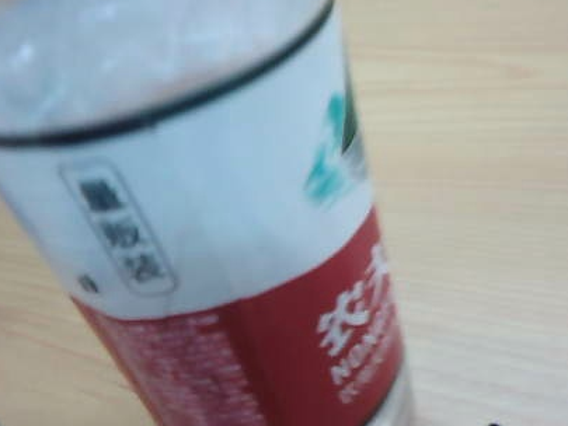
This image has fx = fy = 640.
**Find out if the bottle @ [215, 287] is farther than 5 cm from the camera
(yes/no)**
yes

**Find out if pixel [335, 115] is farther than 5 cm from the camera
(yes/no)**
yes

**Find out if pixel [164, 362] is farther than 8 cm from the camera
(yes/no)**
yes

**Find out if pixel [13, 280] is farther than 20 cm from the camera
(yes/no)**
yes

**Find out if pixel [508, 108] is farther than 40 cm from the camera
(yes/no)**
no

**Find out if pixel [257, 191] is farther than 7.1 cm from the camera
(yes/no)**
yes

